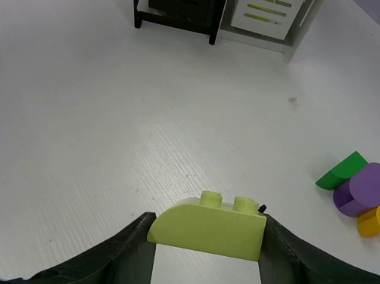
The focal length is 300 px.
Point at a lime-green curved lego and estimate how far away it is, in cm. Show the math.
Location: (207, 228)
Opposite edges: (202, 251), (213, 192)
Size in pixels = sqrt((213 - 202)**2 + (251 - 192)**2) = 60 px
True size ~ 2.6 cm
Depth = focal length * true size / size in pixels = 300 * 2.6 / 60 = 13.0 cm
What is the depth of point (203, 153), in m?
0.324
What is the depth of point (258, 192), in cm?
31.5
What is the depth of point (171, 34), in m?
0.395
